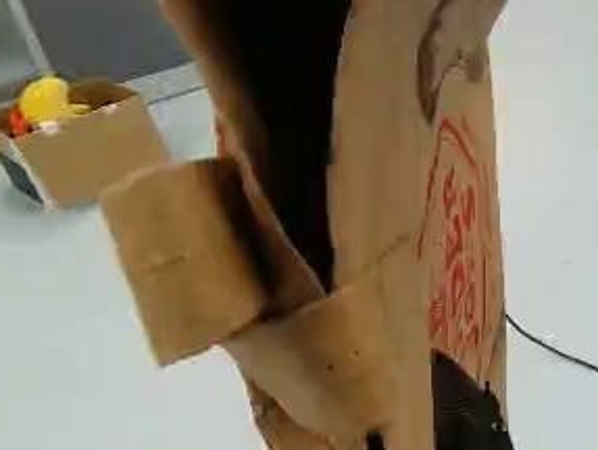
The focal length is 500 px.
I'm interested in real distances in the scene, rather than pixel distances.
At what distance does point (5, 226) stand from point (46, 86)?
571mm

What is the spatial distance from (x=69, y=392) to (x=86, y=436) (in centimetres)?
16.0

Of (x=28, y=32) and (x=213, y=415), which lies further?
(x=28, y=32)

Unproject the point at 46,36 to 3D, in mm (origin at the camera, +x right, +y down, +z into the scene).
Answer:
(-969, -744, 2413)

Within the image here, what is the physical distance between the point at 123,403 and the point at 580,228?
157.0 cm

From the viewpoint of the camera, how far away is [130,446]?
1.197 m

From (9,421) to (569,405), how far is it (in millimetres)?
1343

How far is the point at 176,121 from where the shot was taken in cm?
275.6

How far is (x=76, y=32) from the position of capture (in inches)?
97.47

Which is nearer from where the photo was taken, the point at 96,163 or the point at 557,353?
the point at 557,353

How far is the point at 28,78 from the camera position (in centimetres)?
248.7

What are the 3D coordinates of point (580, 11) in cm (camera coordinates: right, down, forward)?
(255.8, -199.3, 431.9)

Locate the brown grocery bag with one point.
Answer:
(461, 234)

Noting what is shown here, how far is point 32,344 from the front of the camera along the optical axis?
1.539 meters

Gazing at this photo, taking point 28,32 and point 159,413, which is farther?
point 28,32

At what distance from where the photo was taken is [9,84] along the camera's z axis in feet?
8.065

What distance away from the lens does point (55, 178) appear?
77.87 inches

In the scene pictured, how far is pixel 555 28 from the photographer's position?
391.2cm
